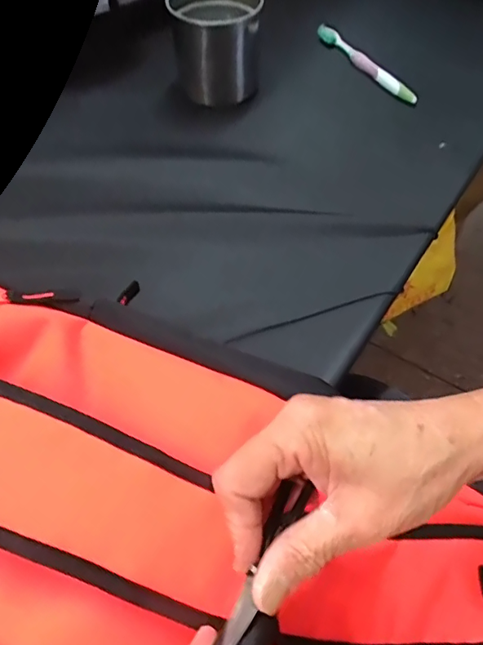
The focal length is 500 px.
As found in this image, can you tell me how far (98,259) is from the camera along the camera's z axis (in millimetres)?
457

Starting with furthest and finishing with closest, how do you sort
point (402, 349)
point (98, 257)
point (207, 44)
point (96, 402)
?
point (402, 349) → point (207, 44) → point (98, 257) → point (96, 402)

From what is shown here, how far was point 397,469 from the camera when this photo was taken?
205 mm

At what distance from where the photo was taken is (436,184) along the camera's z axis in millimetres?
592

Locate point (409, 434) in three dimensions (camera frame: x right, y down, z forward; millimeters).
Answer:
(73, 49, 213)

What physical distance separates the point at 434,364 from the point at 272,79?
88.2cm

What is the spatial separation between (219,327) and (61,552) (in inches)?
8.48

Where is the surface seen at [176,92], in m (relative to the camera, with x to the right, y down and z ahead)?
(-0.077, -0.270, 0.604)

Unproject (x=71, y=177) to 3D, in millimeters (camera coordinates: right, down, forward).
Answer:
(-177, -149, 525)

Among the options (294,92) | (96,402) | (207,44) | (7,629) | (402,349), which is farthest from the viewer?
(402,349)

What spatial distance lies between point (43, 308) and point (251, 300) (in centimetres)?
16.7

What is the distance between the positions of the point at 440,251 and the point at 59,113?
0.56 meters

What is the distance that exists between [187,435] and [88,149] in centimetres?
38.5

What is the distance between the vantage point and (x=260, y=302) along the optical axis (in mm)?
426

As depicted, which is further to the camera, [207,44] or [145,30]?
[145,30]

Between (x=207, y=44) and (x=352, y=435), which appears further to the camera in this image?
(x=207, y=44)

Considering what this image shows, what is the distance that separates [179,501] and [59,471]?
2.75 inches

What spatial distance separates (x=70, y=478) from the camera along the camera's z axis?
10.67 inches

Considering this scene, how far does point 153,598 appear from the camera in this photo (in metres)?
0.26

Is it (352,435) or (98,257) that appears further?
(98,257)

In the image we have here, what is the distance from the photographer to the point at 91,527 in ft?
0.86

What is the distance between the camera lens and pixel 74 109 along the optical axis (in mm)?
643

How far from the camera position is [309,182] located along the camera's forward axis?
715mm
